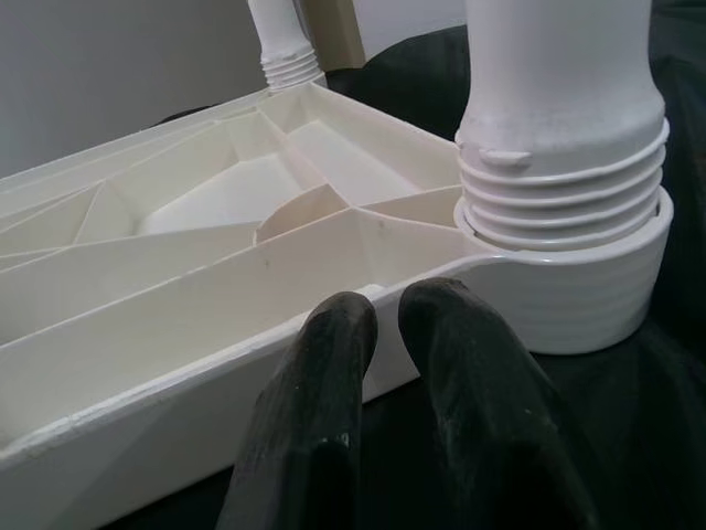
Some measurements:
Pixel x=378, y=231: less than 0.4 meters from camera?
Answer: yes
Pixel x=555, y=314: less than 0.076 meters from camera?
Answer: no
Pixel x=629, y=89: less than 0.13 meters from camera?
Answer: yes
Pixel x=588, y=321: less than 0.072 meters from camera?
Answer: no
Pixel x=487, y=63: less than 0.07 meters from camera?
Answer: no
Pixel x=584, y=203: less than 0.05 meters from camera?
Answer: no
